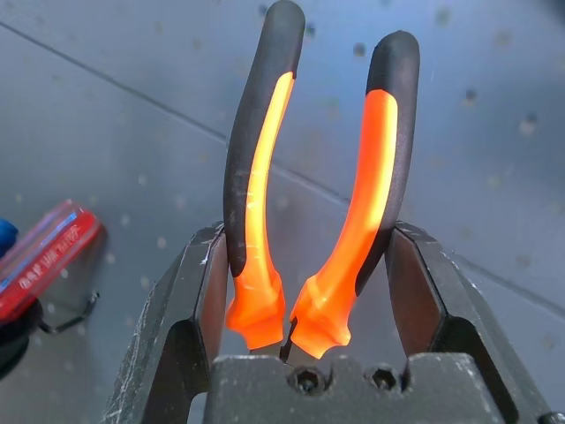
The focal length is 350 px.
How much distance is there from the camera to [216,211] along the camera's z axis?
0.594ft

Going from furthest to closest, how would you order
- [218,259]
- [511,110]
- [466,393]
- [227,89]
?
[227,89]
[511,110]
[218,259]
[466,393]

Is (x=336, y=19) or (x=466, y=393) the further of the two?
(x=336, y=19)

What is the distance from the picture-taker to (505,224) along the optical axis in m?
0.144

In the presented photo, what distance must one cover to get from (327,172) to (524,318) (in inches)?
4.08

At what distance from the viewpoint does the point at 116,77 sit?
19.5 cm

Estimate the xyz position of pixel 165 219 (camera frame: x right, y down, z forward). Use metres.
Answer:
(-0.062, 0.005, 0.190)

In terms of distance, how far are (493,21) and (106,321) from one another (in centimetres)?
24.6

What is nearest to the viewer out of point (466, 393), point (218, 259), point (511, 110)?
point (466, 393)

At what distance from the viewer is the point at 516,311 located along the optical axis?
0.144m

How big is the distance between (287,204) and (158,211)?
0.073 meters

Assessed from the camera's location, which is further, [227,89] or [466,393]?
[227,89]

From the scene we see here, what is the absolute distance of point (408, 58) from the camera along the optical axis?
10.7cm

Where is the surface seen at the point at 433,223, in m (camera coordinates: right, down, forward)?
(0.068, 0.005, 0.152)

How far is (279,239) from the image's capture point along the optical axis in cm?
17.2

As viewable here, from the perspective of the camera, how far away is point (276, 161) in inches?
6.71

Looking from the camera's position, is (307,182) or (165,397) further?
(307,182)

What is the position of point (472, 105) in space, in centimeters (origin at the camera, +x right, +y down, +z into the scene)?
(8.1, -4.4, 14.5)

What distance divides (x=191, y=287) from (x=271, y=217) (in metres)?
0.084

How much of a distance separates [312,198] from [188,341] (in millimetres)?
97

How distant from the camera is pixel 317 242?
0.548 ft

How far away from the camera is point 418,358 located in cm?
6.8

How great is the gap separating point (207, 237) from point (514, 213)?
4.90 inches
